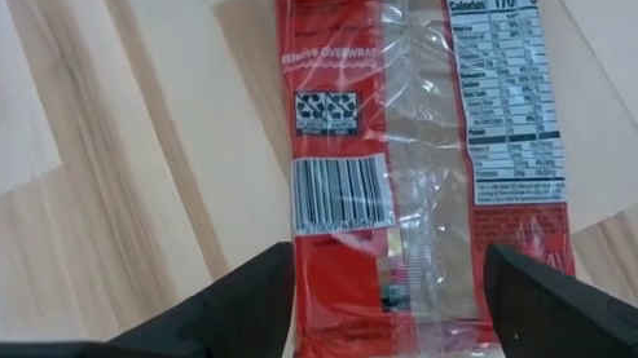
The surface at [495, 283] is how far from the camera (inches)?
Answer:
3.7 inches.
How do the surface at [445, 98] and the surface at [137, 88] compare, which is closer to the camera?
Answer:
The surface at [445, 98].
How far away from the viewer does the surface at [93, 136] sit (inches)?
Answer:
7.5 inches.
What is the depth value of the surface at [31, 197] (inches)?
Answer:
7.6 inches.
